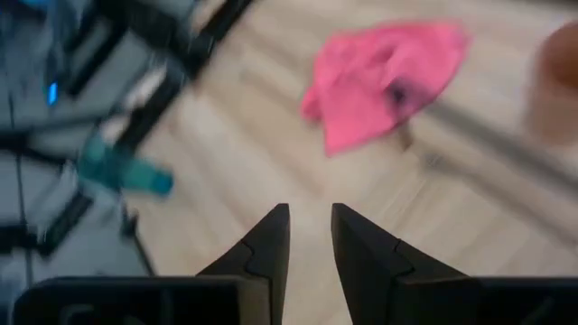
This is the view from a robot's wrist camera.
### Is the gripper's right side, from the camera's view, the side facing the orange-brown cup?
yes

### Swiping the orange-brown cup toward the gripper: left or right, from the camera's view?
left

